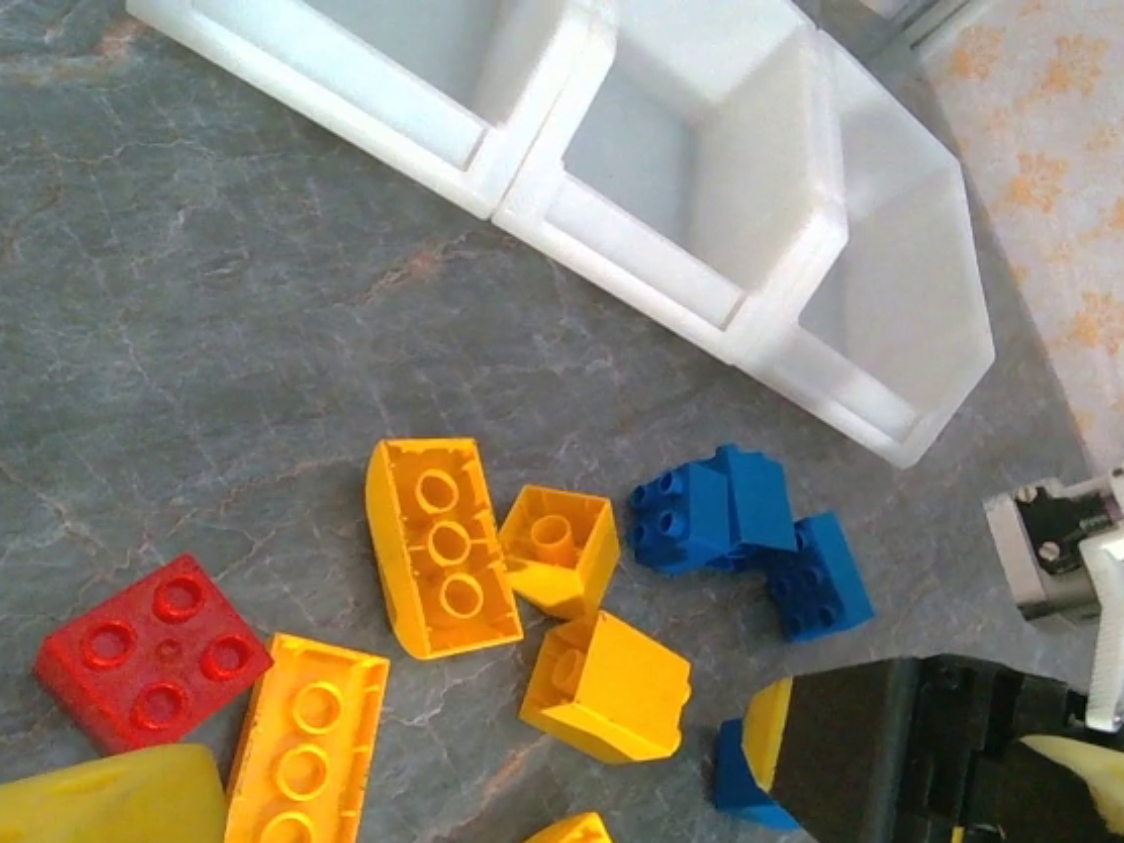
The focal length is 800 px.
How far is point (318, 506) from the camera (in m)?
0.23
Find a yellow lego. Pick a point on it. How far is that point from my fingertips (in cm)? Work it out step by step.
Where the fingertips would meet: at (604, 781), depth: about 9.4 cm
Yellow lego: at (306, 746), depth: about 19.6 cm
Ahead = object depth - fingertip depth = 19.6 - 9.4 = 10.2 cm
Right of the fingertips: about -7.3 cm
Down from the fingertips: about 3.0 cm
Distance = sqrt(ahead^2 + right^2 + down^2) = sqrt(10.2^2 + (-7.3)^2 + 3.0^2) = 12.9 cm
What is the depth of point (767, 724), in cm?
23.9
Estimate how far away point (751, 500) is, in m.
0.30
